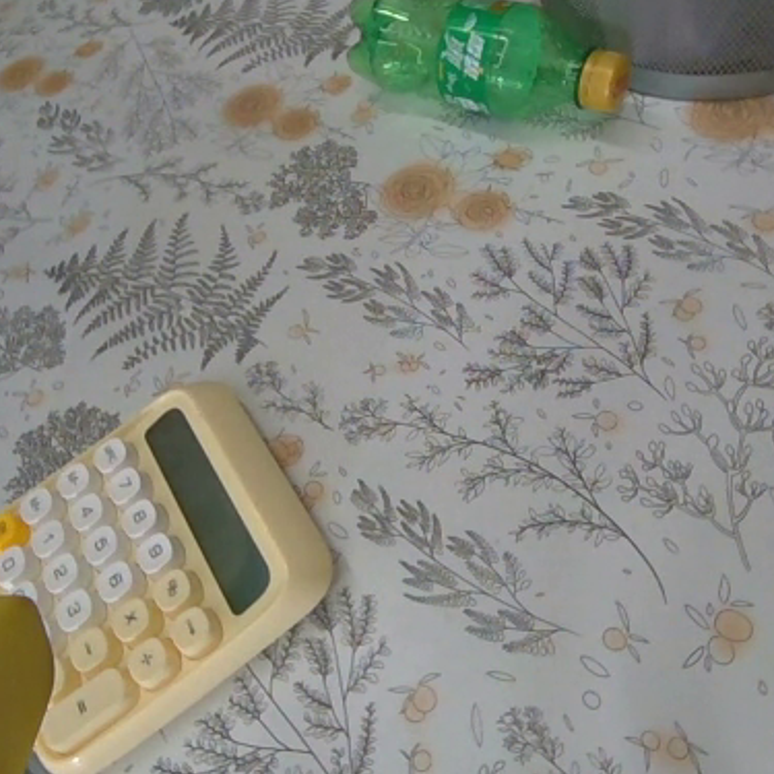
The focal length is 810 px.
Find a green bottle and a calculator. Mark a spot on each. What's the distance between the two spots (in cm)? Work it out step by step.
Green bottle: at (481, 54), depth ≈ 41.9 cm
Calculator: at (170, 552), depth ≈ 32.2 cm
Gap in the image plane ≈ 26.6 cm
Depth gap = 41.9 − 32.2 = 9.7 cm
Distance = √(gap in the image plane² + depth gap²) = √(26.6² + 9.7²) = 28.3 cm
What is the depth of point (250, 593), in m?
0.310
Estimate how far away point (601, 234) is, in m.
0.401
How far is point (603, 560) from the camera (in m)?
0.311
